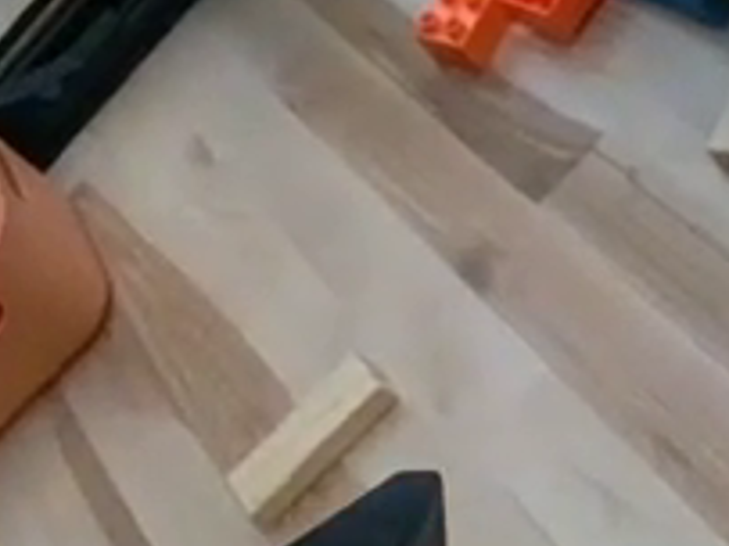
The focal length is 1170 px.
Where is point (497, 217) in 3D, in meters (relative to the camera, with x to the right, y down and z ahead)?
(0.058, -0.024, 0.497)

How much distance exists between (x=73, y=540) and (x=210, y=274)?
0.139 meters

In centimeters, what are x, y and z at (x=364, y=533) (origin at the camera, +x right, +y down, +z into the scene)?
(0.0, 2.0, 8.9)

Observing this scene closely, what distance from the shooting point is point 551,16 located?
0.503 metres

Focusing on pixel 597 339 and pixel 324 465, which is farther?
pixel 324 465

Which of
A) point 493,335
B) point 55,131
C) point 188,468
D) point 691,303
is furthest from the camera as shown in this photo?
point 55,131

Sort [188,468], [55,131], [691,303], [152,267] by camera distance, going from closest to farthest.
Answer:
[691,303] < [188,468] < [152,267] < [55,131]

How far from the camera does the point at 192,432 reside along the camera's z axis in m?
0.553

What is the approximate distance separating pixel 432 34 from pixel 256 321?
15.6 centimetres

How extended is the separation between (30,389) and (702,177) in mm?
358

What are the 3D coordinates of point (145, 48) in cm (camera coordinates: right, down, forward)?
(-12.0, -12.8, 70.6)

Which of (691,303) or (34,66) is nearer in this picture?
(691,303)

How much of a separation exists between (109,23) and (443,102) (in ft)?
0.797

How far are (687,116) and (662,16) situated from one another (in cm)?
5.6

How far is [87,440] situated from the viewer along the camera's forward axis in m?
0.594

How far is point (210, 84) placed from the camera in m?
0.659

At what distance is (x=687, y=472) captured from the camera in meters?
0.394

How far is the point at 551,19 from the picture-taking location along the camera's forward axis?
1.654 ft

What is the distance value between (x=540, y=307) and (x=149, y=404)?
0.695 ft

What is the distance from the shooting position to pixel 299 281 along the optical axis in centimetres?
55.2

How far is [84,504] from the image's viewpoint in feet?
1.890

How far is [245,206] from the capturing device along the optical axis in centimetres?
59.8

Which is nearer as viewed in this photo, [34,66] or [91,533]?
[91,533]
